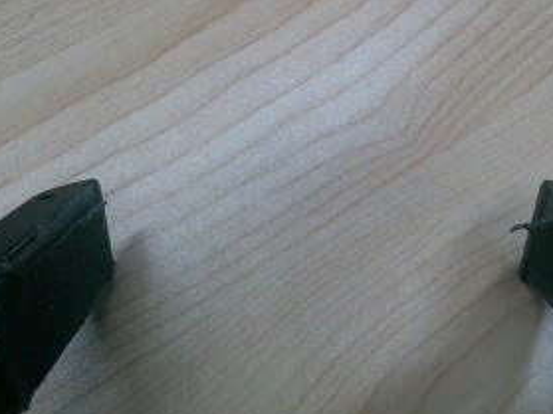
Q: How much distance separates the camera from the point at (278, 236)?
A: 100 mm
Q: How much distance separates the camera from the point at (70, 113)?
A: 114 mm
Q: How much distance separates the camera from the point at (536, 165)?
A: 107 mm
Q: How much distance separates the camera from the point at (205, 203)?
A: 104 mm
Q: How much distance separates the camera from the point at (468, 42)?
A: 123 mm
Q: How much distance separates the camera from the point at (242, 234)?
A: 101 mm
